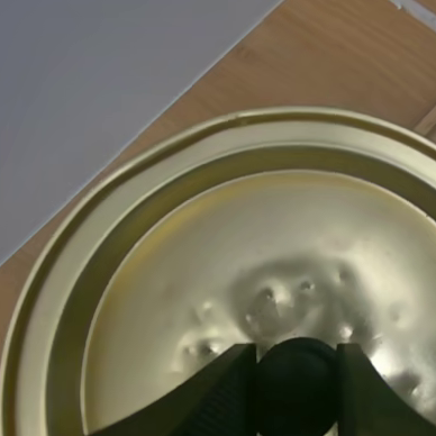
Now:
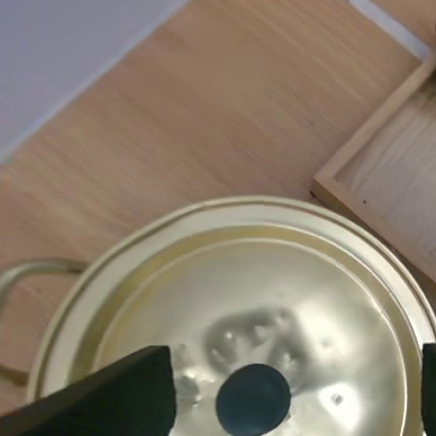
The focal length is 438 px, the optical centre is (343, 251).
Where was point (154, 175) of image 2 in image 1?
hidden
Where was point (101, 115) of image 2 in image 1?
[188, 124]
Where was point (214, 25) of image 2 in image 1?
[284, 41]
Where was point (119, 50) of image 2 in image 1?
[203, 67]
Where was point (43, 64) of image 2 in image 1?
[141, 84]
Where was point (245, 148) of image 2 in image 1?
hidden
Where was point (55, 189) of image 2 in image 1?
hidden
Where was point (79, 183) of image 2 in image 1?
hidden
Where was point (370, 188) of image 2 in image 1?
hidden
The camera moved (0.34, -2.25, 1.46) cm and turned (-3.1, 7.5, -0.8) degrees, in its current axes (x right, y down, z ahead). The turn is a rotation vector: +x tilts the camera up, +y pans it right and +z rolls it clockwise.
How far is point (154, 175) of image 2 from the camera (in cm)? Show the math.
In image 1: hidden, so can't triangulate
Estimated depth: about 26.6 cm
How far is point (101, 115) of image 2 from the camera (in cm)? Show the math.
In image 1: (188, 124)
Lens distortion: small
With the camera's turn undone = (188, 124) rotated by (3.1, -7.5, 0.8) degrees = (118, 87)
Disparity in y = 87 - 115 = -28 px
Pixels from centre = 87 - 251 = -164 px
Depth = (focal length * move down - pixels from centre * move ahead) / disparity = (438 * (-2.25) - (-164) * 1.46) / (-28) = (-985.5 - (-239.44)) / (-28) = -746.06 / (-28) = 26.6 cm
